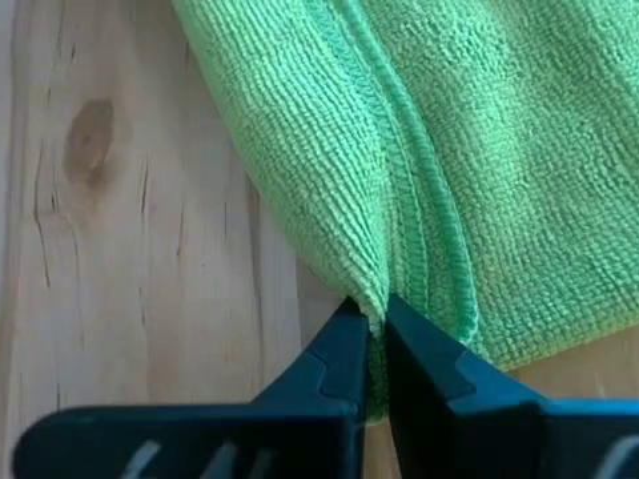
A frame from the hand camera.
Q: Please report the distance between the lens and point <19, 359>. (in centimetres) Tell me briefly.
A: The camera is 13.2 centimeters from point <19, 359>.
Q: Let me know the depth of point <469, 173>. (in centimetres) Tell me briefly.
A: Around 11.4 centimeters.
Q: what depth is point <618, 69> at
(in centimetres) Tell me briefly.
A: It's about 11.2 centimeters away.
